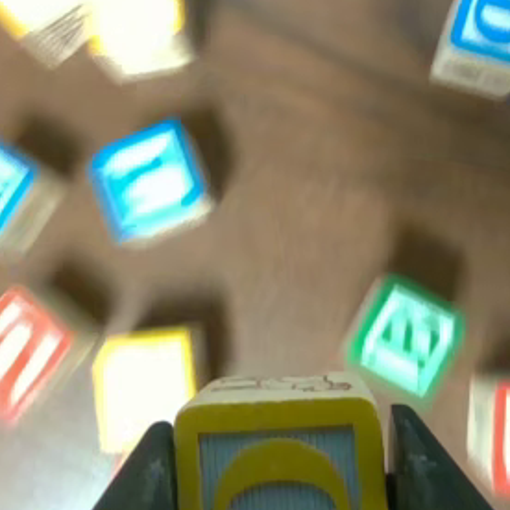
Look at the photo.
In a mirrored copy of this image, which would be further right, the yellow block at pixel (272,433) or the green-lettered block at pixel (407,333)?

The yellow block.

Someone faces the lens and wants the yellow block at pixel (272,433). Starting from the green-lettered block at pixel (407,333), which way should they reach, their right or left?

Right.

